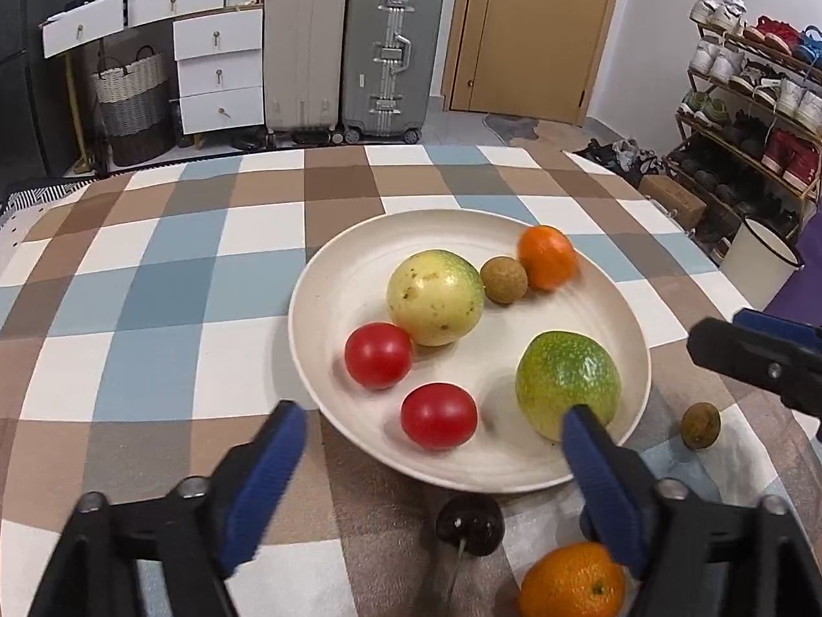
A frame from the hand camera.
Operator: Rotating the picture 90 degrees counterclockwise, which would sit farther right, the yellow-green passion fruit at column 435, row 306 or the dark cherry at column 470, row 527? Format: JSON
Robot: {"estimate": "the dark cherry"}
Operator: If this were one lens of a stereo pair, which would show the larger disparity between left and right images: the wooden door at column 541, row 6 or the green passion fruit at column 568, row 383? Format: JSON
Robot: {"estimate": "the green passion fruit"}
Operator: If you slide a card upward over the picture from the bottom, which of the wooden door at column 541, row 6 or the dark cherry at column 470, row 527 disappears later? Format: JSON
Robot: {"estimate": "the wooden door"}
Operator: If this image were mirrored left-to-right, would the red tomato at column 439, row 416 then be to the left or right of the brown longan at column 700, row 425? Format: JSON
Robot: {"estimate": "right"}
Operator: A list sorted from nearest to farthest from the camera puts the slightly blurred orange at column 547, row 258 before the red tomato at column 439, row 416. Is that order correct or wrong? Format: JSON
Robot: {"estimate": "wrong"}
